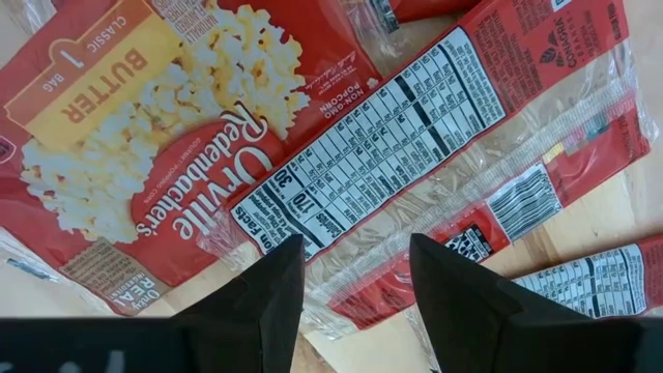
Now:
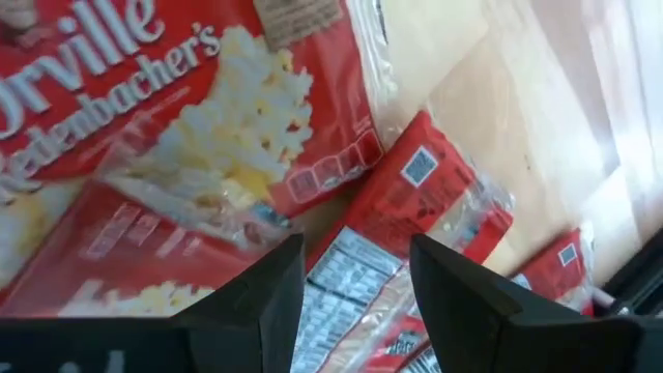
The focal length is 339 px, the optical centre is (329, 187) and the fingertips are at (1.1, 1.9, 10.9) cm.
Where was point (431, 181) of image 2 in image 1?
[573, 11]
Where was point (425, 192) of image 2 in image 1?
[561, 22]
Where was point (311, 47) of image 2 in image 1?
out of view
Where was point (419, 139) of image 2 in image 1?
out of view
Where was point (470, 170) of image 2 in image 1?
[624, 16]
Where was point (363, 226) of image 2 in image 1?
[475, 36]
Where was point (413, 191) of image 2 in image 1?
[549, 14]
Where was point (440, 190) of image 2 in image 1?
[579, 29]
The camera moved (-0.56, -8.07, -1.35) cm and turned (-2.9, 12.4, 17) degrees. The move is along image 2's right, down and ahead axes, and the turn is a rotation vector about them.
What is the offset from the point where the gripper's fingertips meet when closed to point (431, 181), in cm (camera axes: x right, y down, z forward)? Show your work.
Match in image 1: (573, 11)
Lens distortion: small
Without the rotation = (573, 11) rotated by (2.9, -12.4, -17) degrees = (425, -41)
Disparity in y = -41 − 181 = -222 px
Pixels from centre = -41 − 187 = -228 px
Depth = (focal length × move down − pixels from centre × move ahead) ÷ disparity = (339 × (-8.07) − (-228) × (-1.35)) ÷ (-222) = (-2735.73 − 307.8) ÷ (-222) = -3043.53 ÷ (-222) = 13.7 cm
Right of the camera = (x − centre x) × depth ÷ focal length = (431 − 329) × 13.7 ÷ 339 = 4.1 cm
Down from the camera = (y − centre y) × depth ÷ focal length = (181 − 187) × 13.7 ÷ 339 = -0.2 cm
Offset = (right, down, depth) − fingertips = (4.1, -0.2, 13.7) − (1.1, 1.9, 10.9) = (3.0, -2.1, 2.8) cm
Is that point where the fingertips would close? no
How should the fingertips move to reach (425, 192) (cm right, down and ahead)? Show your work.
Match in image 1: (561, 22)
Lens distortion: small
Without the rotation = (561, 22) rotated by (2.9, -12.4, -17) degrees = (418, -29)
Disparity in y = -29 − 192 = -221 px
Pixels from centre = -29 − 187 = -216 px
Depth = (focal length × move down − pixels from centre × move ahead) ÷ disparity = (339 × (-8.07) − (-216) × (-1.35)) ÷ (-221) = (-2735.73 − 291.6) ÷ (-221) = -3027.33 ÷ (-221) = 13.7 cm
Right of the camera = (x − centre x) × depth ÷ focal length = (425 − 329) × 13.7 ÷ 339 = 3.9 cm
Down from the camera = (y − centre y) × depth ÷ focal length = (192 − 187) × 13.7 ÷ 339 = 0.2 cm
Offset = (right, down, depth) − fingertips = (3.9, 0.2, 13.7) − (1.1, 1.9, 10.9) = (2.8, -1.7, 2.8) cm
Is that point where the fingertips would close? no
